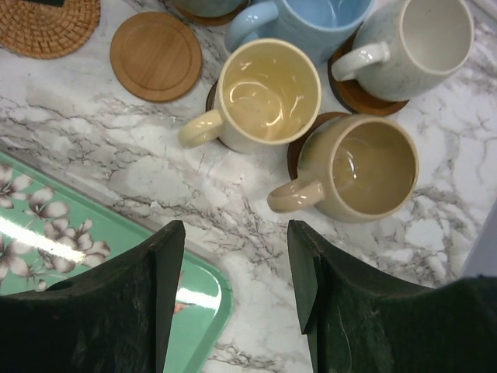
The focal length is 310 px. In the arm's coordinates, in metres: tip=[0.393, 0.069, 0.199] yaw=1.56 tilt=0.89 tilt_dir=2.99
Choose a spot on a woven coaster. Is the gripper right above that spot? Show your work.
Woven coaster: at (35, 30)
Where the gripper would land: (213, 205)
Error right in the image ~ -0.167 m
Error up in the image ~ 0.169 m
Image right, in the arm's axes = (cos(yaw), sin(yaw)) = (cos(1.56), sin(1.56)) = (0.011, 1.000)
Image up, in the arm's axes = (-sin(yaw), cos(yaw)) = (-1.000, 0.011)
Move = error right * image right + error up * image up = -0.167 * (0.011, 1.000) + 0.169 * (-1.000, 0.011) = (-0.171, -0.165) m
Target = tip + move = (0.393, 0.069) + (-0.171, -0.165) = (0.222, -0.096) m
Length of the move = sqrt((-0.171)**2 + (-0.165)**2) = 0.238 m
Lined up (within 0.02 m)? 0.238 >= 0.02, so no
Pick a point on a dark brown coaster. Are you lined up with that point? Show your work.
Dark brown coaster: at (290, 159)
Where the gripper would land: (213, 205)
Error right in the image ~ 0.085 m
Error up in the image ~ 0.049 m
Image right, in the arm's axes = (cos(yaw), sin(yaw)) = (cos(1.56), sin(1.56)) = (0.011, 1.000)
Image up, in the arm's axes = (-sin(yaw), cos(yaw)) = (-1.000, 0.011)
Move = error right * image right + error up * image up = 0.085 * (0.011, 1.000) + 0.049 * (-1.000, 0.011) = (-0.048, 0.086) m
Target = tip + move = (0.393, 0.069) + (-0.048, 0.086) = (0.345, 0.155) m
Length of the move = sqrt((-0.048)**2 + 0.086**2) = 0.098 m
Lined up (within 0.02 m)? 0.098 >= 0.02, so no
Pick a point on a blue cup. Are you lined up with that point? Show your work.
Blue cup: at (316, 26)
Where the gripper would land: (213, 205)
Error right in the image ~ 0.078 m
Error up in the image ~ 0.148 m
Image right, in the arm's axes = (cos(yaw), sin(yaw)) = (cos(1.56), sin(1.56)) = (0.011, 1.000)
Image up, in the arm's axes = (-sin(yaw), cos(yaw)) = (-1.000, 0.011)
Move = error right * image right + error up * image up = 0.078 * (0.011, 1.000) + 0.148 * (-1.000, 0.011) = (-0.147, 0.080) m
Target = tip + move = (0.393, 0.069) + (-0.147, 0.080) = (0.246, 0.149) m
Length of the move = sqrt((-0.147)**2 + 0.080**2) = 0.167 m
Lined up (within 0.02 m)? 0.167 >= 0.02, so no
